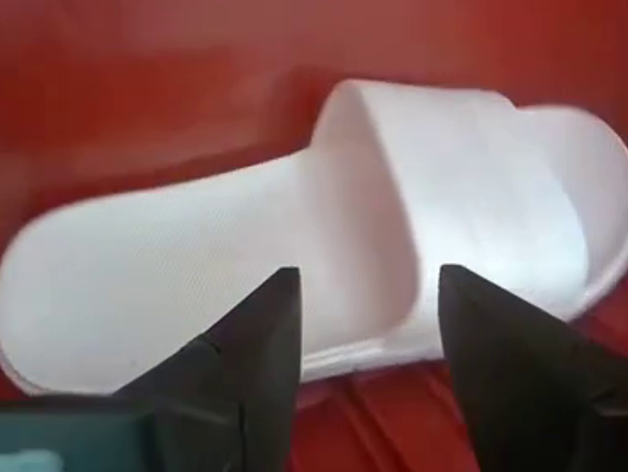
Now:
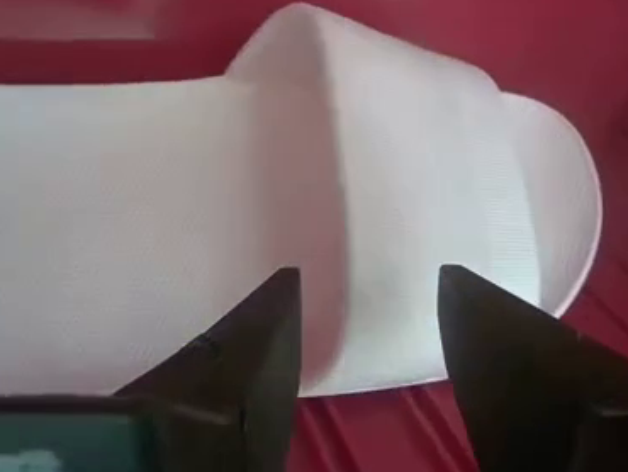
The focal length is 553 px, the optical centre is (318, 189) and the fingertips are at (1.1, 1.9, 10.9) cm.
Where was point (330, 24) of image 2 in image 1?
[369, 89]
